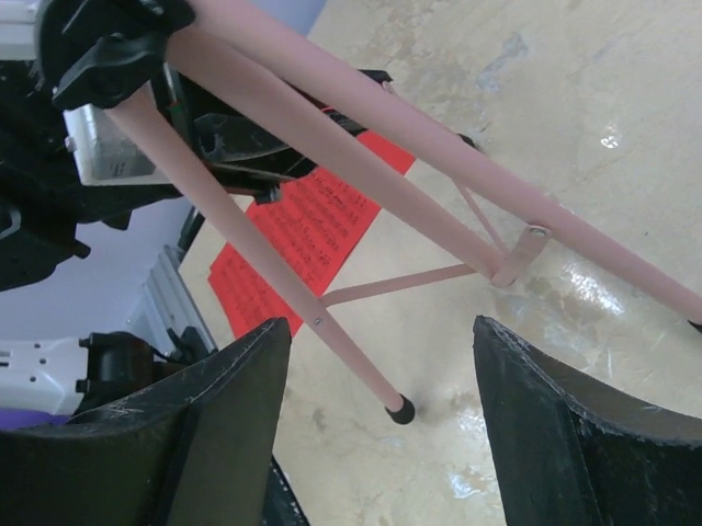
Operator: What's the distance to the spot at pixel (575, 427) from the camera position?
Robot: Estimated at 0.070 metres.
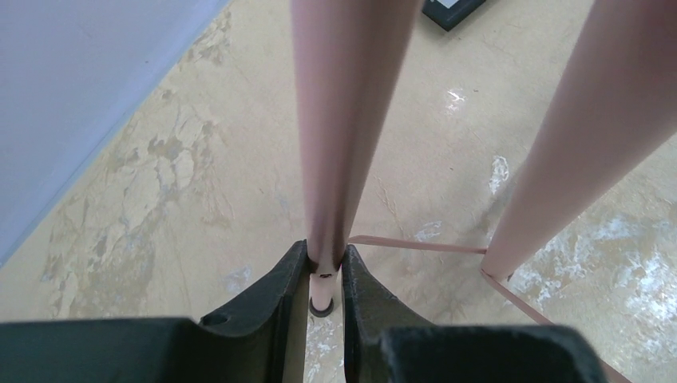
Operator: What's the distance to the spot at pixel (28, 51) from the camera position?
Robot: Estimated at 0.336 metres.
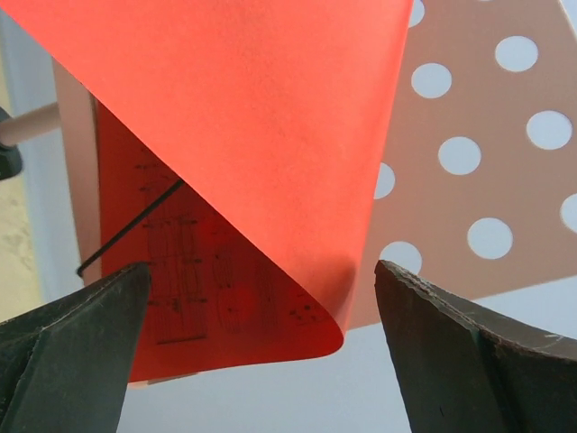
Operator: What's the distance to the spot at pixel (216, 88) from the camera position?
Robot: Estimated at 0.117 metres.
